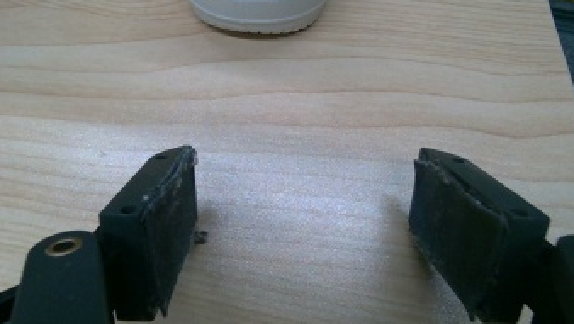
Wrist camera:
[request] Please report the distance between the lens and the spot at <415, 248>. Use mm.
[reply] 105 mm
[request] What depth does the camera see the spot at <221, 128> at? Use mm.
[reply] 122 mm
[request] Along the viewing direction, how far away is the spot at <388, 243>? Use mm.
[reply] 105 mm
[request] How far from the camera would you say the spot at <209, 248> is? Use mm.
[reply] 103 mm
[request] Depth estimate for the spot at <111, 192>, please. Use mm.
[reply] 109 mm
